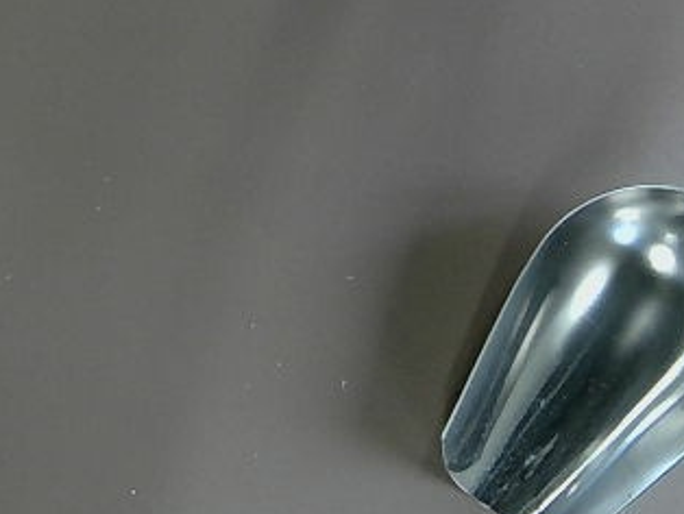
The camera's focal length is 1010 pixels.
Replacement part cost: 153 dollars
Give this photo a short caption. Shiny metal scoop on grey surface
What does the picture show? A shiny, curved metal object like a scoop lies at the right on a plain grey surface dotted with a few tiny pale specks.
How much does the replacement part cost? The replacement part costs 153 dollars.
What's the z-distance of pixel (521, 482) from the camera? Tell me briefly. That's 398 millimetres.
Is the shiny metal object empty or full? It looks empty.
